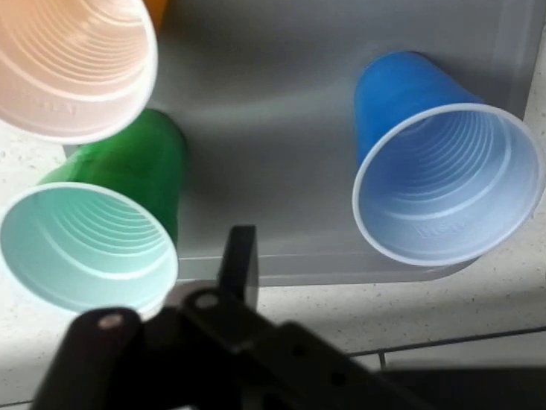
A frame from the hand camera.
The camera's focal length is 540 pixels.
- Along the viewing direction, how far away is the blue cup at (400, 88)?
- Roughly 27.6 cm
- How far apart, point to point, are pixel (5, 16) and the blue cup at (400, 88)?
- Roughly 19.4 cm
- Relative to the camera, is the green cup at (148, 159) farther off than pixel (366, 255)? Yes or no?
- No
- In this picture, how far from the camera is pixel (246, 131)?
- Roughly 37.5 cm
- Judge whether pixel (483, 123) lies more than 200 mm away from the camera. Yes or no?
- Yes
